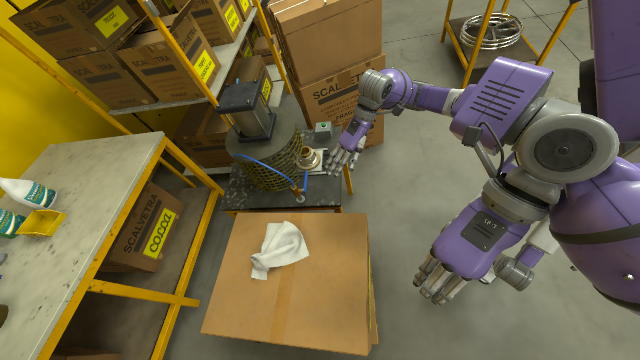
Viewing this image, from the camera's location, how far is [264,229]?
85.8cm

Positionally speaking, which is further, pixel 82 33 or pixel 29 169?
pixel 29 169

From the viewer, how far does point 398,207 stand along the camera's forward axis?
1.493 meters

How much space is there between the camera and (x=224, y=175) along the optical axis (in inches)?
77.17

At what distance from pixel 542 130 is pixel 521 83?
1.026 feet

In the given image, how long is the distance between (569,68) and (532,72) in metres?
2.158

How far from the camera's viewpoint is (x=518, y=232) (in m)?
0.271

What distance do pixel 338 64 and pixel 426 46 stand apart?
164.0 centimetres

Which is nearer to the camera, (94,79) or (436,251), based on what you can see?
(436,251)

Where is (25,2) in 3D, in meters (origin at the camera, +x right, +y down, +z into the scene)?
(-1.714, -1.033, 1.371)

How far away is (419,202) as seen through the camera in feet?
4.864

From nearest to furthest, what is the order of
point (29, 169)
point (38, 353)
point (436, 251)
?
point (436, 251) → point (38, 353) → point (29, 169)

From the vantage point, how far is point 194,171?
4.794ft

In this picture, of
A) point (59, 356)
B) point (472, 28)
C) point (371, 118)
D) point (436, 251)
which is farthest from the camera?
point (472, 28)

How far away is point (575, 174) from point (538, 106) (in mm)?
347

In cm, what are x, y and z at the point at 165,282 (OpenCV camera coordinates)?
(-87.1, 57.8, 132.8)

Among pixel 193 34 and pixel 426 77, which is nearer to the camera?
pixel 193 34

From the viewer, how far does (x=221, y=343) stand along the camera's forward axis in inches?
50.46

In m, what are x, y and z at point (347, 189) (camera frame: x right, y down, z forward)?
(0.181, 0.062, 1.548)

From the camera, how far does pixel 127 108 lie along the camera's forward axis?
1314 mm

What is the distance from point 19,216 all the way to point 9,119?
65.3 cm

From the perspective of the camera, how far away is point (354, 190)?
5.336 feet

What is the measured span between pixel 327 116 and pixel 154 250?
1286 mm
